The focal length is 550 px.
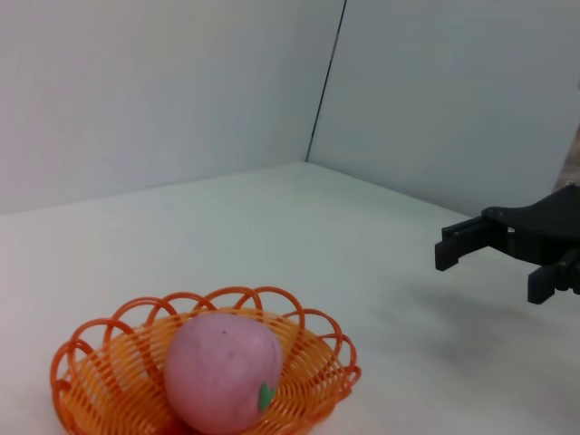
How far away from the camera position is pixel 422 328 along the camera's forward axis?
44.7 cm

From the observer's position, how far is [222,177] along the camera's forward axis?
0.74 metres

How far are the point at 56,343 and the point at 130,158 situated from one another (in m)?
0.29

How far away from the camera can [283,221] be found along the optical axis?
619mm

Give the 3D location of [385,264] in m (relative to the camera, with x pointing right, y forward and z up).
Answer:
(0.103, 0.561, -0.045)

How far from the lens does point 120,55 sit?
0.53 meters

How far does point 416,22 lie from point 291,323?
1.986 ft

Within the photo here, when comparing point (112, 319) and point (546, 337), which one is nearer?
point (112, 319)

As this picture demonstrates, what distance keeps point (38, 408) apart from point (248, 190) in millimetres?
452

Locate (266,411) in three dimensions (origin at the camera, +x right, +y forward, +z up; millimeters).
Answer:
(-9, 289, -100)

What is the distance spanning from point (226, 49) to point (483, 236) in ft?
1.28

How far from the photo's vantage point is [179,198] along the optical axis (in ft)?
2.04

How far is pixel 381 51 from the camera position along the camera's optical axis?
0.83 meters

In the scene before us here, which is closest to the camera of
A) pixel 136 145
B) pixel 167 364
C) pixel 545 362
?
pixel 167 364

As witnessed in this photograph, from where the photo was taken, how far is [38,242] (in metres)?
0.45

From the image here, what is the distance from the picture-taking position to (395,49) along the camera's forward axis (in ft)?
2.69

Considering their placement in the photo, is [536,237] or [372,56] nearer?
[536,237]

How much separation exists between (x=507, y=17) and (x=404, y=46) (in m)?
0.14

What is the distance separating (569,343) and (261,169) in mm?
475

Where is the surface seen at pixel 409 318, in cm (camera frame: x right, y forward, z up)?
(10.3, 45.7, -8.1)

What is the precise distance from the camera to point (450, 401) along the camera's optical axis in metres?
0.36

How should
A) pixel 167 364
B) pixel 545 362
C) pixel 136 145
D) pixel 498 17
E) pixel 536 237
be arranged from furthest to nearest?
pixel 498 17, pixel 136 145, pixel 545 362, pixel 536 237, pixel 167 364

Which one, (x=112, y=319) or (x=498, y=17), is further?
(x=498, y=17)
